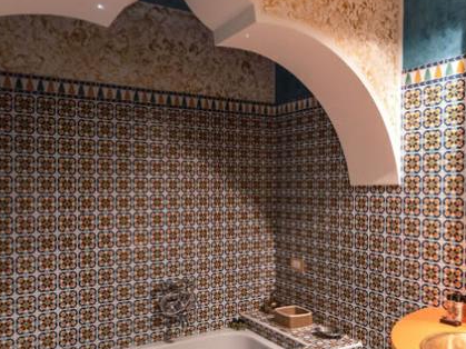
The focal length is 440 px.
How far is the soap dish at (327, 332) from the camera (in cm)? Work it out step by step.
Edges: (312, 331), (342, 334)
Actual span: about 20.2 cm
Apparent span = sqrt((342 - 312)^2 + (334 - 331)^2) = 30 px
Depth = focal length * actual span / apparent span = 440 * 20.2 / 30 = 296.3 cm
